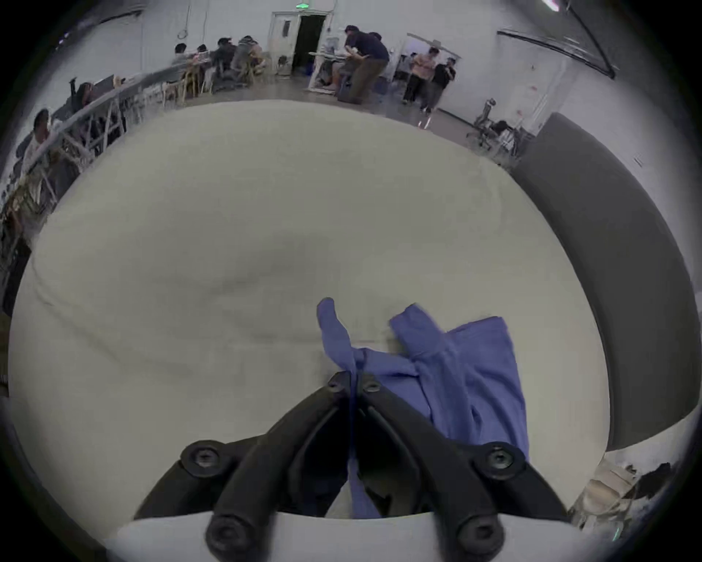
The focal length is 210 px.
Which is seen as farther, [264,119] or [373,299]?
[264,119]

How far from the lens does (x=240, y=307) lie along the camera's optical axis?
0.208 metres

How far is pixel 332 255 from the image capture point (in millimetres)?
270

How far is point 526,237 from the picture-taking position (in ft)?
1.558

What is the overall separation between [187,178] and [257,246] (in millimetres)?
249

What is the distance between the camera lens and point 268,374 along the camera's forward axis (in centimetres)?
18.3

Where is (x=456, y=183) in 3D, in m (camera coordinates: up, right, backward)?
(0.279, 0.299, -0.500)

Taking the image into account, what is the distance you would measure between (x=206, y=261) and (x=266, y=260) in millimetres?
81

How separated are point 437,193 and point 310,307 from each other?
39.6cm

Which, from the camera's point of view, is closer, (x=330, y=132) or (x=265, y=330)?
(x=265, y=330)

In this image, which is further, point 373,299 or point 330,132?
point 330,132

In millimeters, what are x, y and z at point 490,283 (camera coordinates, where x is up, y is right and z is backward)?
(-4, 252, -323)

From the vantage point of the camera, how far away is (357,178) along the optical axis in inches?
14.87

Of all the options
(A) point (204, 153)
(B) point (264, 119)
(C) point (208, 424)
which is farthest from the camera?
(B) point (264, 119)

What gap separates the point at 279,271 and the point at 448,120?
6.366 meters

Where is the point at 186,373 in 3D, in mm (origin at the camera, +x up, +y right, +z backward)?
(-95, -170, -157)

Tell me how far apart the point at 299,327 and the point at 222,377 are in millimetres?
99

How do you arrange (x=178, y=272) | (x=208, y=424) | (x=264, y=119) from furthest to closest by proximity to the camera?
(x=264, y=119) → (x=178, y=272) → (x=208, y=424)

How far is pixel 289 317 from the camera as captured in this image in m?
0.218

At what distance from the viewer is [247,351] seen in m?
0.188

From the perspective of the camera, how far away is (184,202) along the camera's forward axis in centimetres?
25.8

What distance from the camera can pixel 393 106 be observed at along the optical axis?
3103 mm

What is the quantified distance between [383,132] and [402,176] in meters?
0.307
